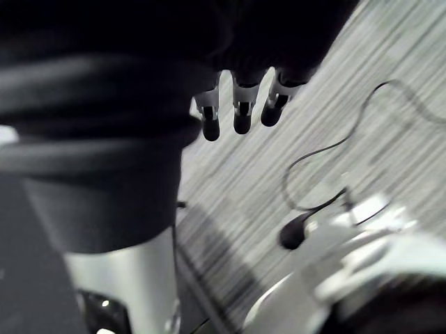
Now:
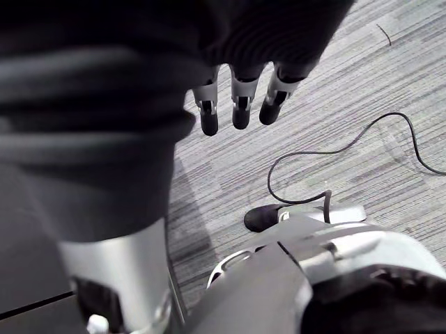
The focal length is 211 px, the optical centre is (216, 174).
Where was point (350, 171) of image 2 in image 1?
[365, 154]
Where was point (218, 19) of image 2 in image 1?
on the gripper
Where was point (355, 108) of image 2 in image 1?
[343, 94]
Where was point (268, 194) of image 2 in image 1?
[293, 206]
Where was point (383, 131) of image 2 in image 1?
[380, 103]
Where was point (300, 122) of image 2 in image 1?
[295, 127]
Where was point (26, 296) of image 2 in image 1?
out of view
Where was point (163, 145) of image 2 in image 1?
on the gripper
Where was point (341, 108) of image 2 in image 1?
[329, 99]
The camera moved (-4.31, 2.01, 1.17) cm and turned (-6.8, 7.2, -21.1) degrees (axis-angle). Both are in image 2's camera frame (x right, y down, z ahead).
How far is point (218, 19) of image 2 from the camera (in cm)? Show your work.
Same point in image 1: it moves with the camera, so can't triangulate
Depth by eye ≈ 5.5 cm
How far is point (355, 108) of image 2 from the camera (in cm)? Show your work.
Same point in image 1: (343, 94)
Lens distortion: small
With the camera's turn undone = (343, 94) rotated by (6.8, -7.2, 21.1) degrees = (337, 117)
Shift in x = 337 − 355 = -18 px
Pixels from centre = 337 − 216 = 121 px
Depth = (focal length × move right − pixels from centre × move ahead) ÷ shift = (211 × (-4.31) − 121 × 1.17) ÷ (-18) = (-909.41 − 141.57) ÷ (-18) = -1050.98 ÷ (-18) = 58.4 cm
